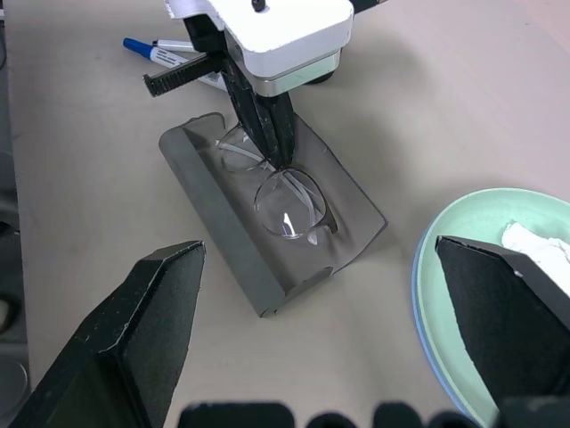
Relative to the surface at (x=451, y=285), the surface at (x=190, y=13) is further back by 6.4cm.
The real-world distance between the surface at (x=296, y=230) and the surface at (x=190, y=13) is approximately 14.8cm.
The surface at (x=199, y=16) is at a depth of 17.0cm.
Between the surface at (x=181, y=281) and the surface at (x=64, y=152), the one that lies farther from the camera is the surface at (x=64, y=152).
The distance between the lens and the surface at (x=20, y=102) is 27.2cm.
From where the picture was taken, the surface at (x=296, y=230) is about 25.2cm away.
